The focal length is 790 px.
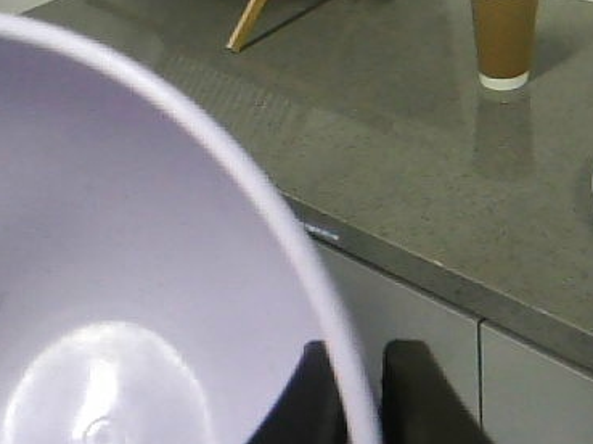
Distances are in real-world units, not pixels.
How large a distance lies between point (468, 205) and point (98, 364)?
64.2 centimetres

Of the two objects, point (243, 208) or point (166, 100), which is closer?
point (166, 100)

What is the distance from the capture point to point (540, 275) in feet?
2.247

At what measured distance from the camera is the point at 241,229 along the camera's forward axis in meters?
0.152

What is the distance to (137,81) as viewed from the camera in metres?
0.124

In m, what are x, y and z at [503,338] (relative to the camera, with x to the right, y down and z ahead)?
(0.191, 0.108, 0.718)

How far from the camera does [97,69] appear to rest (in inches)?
5.21

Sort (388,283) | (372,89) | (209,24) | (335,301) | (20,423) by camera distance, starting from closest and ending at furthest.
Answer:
(335,301), (20,423), (388,283), (372,89), (209,24)

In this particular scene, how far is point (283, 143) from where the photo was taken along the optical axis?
0.933m

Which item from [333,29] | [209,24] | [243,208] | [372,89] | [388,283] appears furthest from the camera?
[209,24]

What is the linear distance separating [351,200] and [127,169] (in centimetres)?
67.0

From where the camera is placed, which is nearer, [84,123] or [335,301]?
[335,301]

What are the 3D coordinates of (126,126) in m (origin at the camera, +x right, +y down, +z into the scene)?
(-0.031, -0.018, 0.148)

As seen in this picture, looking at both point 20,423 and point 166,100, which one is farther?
point 20,423

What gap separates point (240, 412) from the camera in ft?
0.549

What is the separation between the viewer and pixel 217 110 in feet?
3.369

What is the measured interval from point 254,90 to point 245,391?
91.3 centimetres

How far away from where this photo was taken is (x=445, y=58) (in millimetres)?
1041

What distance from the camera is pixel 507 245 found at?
725 millimetres

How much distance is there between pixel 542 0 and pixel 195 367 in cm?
110.4

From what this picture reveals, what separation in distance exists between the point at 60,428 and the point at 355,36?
1.025 meters

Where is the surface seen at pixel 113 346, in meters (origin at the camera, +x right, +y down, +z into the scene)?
(-0.040, 0.027, 0.179)

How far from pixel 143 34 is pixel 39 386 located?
114.2 centimetres
